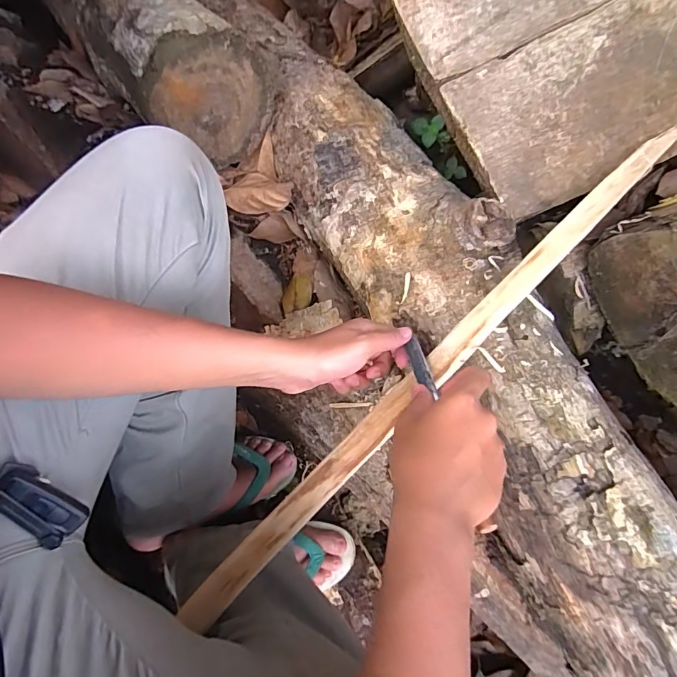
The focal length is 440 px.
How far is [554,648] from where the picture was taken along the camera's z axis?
52.1 cm

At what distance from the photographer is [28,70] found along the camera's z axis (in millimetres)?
765

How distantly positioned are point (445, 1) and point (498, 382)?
1.330 feet

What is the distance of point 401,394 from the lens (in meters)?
0.440

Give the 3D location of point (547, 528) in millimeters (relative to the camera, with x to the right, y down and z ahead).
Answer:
(200, 182, 412)

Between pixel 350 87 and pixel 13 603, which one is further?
pixel 350 87

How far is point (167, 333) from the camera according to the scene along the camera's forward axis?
0.352m

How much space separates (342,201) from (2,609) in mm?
531

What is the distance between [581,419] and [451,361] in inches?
5.68

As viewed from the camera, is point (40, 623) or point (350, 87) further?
point (350, 87)

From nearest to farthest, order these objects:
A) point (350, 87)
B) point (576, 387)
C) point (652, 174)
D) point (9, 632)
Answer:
point (9, 632) < point (576, 387) < point (652, 174) < point (350, 87)

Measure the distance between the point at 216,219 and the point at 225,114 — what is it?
26.9cm

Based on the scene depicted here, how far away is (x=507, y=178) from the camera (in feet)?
1.676

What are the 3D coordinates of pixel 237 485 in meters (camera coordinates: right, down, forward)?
(-0.145, 0.212, 0.623)

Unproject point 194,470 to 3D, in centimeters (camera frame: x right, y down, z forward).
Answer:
(-17.7, 16.2, 53.5)

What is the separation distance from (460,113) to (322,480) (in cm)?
42.3

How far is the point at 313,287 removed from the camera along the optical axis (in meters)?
0.648

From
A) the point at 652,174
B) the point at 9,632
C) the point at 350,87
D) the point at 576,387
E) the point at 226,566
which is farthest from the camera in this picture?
the point at 350,87

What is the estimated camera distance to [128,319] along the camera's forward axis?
34.0 centimetres

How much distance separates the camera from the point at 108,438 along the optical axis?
455 mm

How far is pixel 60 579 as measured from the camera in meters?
0.344

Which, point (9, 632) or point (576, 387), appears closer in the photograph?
point (9, 632)

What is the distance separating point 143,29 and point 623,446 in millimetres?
776
